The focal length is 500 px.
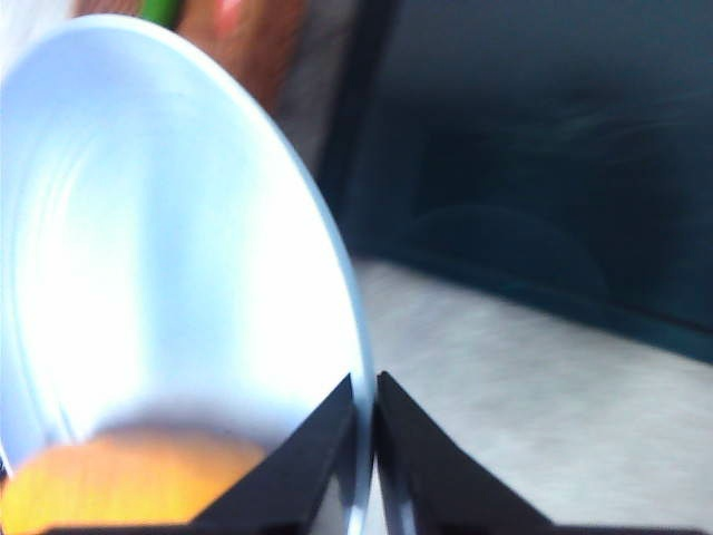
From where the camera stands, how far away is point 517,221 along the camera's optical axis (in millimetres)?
220

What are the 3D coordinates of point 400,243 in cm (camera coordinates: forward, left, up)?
(25.4, -1.8, 1.1)

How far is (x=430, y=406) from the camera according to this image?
241mm

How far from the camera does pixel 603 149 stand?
201 millimetres

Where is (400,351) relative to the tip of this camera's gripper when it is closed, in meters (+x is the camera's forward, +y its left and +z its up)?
(0.129, -0.017, -0.013)

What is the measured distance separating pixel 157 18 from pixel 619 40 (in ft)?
0.991

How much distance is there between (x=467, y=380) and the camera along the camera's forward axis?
0.231 meters

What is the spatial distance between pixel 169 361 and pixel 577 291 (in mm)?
158

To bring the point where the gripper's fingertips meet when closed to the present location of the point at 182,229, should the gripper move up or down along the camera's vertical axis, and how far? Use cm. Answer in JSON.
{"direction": "up", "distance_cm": 4.2}

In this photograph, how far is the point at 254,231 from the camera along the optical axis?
0.480ft

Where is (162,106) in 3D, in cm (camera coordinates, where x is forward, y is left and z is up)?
(15.1, 6.1, 4.8)

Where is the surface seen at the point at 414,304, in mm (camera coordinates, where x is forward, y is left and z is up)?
(249, -25, -19)

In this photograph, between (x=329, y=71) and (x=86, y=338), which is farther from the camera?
(x=329, y=71)

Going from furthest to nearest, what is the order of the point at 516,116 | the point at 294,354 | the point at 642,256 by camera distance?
1. the point at 516,116
2. the point at 642,256
3. the point at 294,354

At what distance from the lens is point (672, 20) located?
18.9cm

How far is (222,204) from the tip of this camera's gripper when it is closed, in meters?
0.072

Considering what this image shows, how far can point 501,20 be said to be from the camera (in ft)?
0.751

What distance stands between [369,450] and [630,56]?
0.602ft

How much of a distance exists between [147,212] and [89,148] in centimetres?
3.1

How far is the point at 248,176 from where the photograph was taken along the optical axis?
142mm

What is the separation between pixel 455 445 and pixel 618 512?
0.491ft

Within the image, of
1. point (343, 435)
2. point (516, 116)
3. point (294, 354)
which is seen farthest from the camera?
point (516, 116)

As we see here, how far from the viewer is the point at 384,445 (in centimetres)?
9.8

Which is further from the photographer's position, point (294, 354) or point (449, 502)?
point (294, 354)

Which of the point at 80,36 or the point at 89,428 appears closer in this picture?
the point at 80,36

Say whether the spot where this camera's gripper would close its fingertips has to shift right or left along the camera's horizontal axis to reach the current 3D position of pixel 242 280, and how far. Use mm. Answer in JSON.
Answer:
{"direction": "left", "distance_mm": 38}

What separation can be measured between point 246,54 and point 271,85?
1.70 inches
